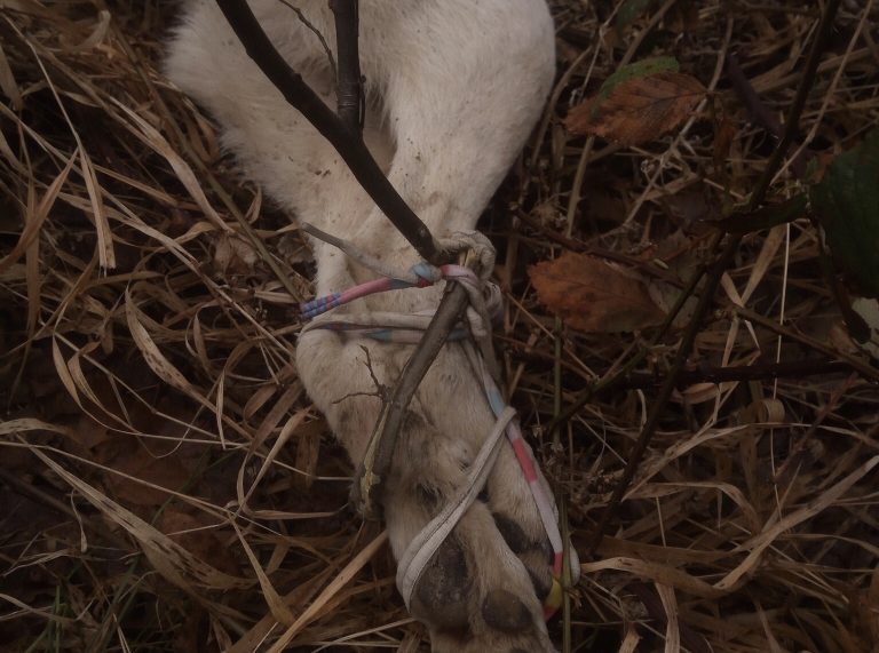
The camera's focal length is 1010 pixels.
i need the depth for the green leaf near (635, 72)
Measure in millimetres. 402 millimetres or so.
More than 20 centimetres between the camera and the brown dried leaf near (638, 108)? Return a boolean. True
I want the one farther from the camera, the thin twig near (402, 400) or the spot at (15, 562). The more distant is the spot at (15, 562).
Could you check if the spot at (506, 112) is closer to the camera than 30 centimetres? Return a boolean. False
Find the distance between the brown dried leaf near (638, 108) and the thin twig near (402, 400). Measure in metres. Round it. 0.15 metres or so.
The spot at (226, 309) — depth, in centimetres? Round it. The spot at (226, 309) sits about 50 centimetres away.
